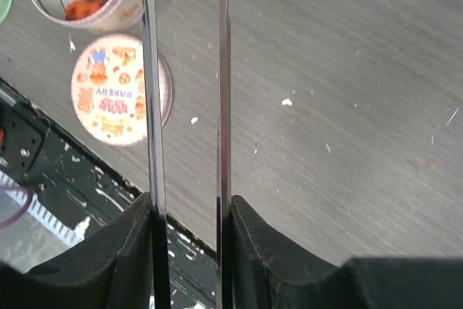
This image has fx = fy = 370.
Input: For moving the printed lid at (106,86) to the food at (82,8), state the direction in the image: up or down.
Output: Up
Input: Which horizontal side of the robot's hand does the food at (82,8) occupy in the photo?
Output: Left
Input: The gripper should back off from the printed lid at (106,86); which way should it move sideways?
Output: Right
